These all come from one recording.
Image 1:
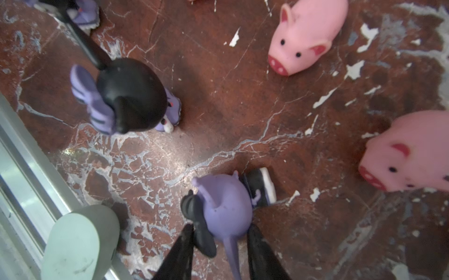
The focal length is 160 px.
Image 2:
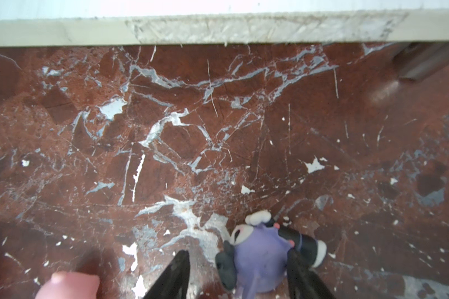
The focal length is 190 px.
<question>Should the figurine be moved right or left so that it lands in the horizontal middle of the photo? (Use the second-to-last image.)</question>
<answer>Left</answer>
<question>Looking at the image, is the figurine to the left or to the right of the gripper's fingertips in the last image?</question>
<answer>Left</answer>
